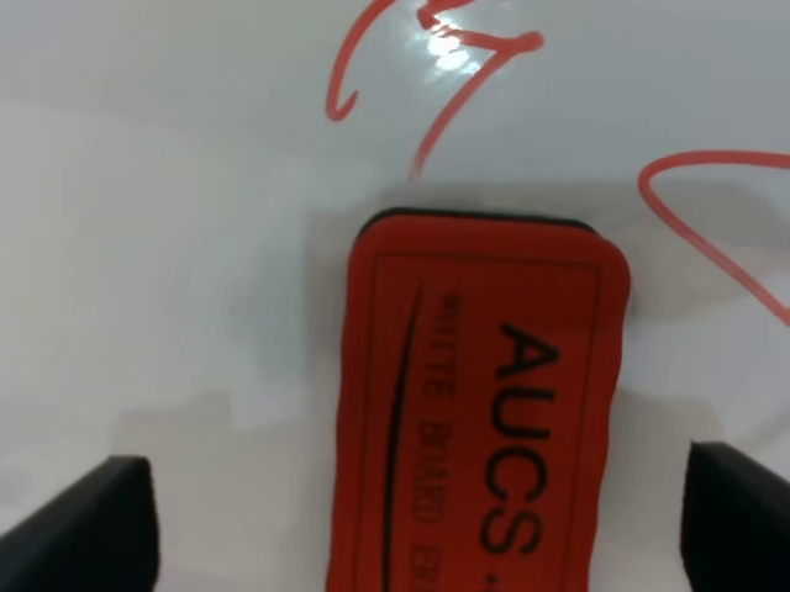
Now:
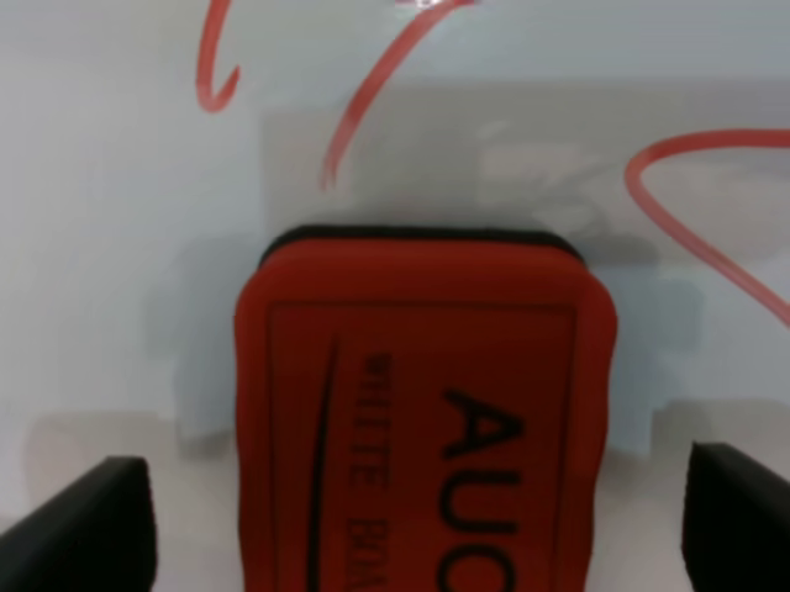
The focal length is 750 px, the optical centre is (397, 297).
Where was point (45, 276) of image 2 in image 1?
[201, 237]
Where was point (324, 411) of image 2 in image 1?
[409, 336]
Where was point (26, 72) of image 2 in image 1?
[206, 86]
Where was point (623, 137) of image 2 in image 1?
[637, 152]
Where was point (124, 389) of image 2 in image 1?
[249, 328]
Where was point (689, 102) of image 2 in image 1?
[686, 128]
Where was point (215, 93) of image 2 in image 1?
[338, 108]
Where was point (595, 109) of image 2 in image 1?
[616, 130]
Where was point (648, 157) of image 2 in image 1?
[657, 167]
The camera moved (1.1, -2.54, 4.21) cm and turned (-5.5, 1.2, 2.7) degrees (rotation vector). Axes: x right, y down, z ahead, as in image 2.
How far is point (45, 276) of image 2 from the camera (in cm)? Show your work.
Match in image 1: (201, 237)
Lens distortion: small
With the camera's turn undone = (201, 237) rotated by (5.5, -1.2, -2.7) degrees = (177, 173)
Shift in x = 177 - 45 = 132 px
Pixels from centre = 177 - 397 = -220 px
Depth = (focal length × move right - pixels from centre × move ahead) / shift = (750 × 1.1 - (-220) × 4.21) / 132 = (825 - (-926.2)) / 132 = 1751.2 / 132 = 13.3 cm
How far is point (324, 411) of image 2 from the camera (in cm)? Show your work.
Match in image 1: (409, 336)
Lens distortion: small
With the camera's turn undone = (409, 336) rotated by (5.5, -1.2, -2.7) degrees = (393, 264)
Shift in y = 264 - 411 = -147 px
Pixels from centre = 264 - 297 = -33 px
Depth = (focal length × move down - pixels from centre × move ahead) / shift = (750 × (-2.54) - (-33) × 4.21) / (-147) = (-1905 - (-138.93)) / (-147) = -1766.07 / (-147) = 12.0 cm
